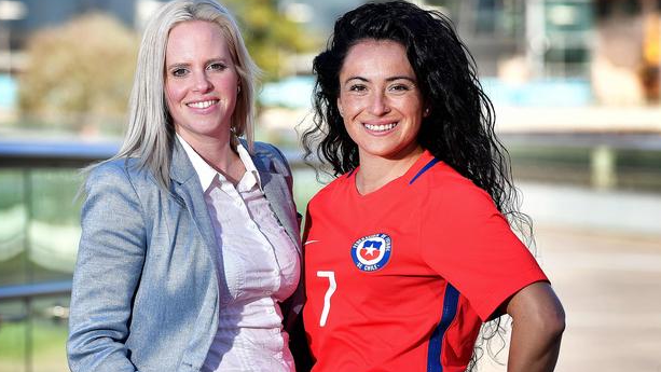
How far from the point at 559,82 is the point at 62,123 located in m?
23.2

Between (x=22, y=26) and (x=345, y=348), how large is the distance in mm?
65139

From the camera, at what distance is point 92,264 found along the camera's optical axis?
250cm

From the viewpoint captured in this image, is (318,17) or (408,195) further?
(318,17)

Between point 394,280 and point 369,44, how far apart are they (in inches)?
23.8

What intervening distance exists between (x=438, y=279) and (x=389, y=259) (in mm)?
120

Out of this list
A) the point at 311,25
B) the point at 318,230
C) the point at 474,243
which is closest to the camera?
the point at 474,243

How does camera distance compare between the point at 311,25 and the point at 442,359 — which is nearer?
the point at 442,359

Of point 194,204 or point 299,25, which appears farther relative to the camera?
point 299,25

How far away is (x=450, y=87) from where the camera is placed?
9.30 ft

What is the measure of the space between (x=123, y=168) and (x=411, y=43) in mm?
768

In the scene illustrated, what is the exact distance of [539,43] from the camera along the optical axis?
61.6 metres

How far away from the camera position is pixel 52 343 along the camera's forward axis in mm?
6205

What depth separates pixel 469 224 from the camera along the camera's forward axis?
8.26ft

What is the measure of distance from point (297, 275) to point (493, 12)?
60.1 meters

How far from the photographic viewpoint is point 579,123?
144ft

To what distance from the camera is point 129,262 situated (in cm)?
250

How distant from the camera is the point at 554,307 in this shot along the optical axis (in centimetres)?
242

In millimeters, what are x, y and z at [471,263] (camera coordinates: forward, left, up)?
(2509, -308, -169)

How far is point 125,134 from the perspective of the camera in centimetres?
274

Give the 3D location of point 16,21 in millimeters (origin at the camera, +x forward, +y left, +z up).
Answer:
(64883, 17652, 9281)

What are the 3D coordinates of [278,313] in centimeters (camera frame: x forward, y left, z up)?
(285, 13, -31)

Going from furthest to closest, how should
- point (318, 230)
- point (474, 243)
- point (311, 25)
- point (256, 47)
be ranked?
point (311, 25) > point (256, 47) > point (318, 230) > point (474, 243)
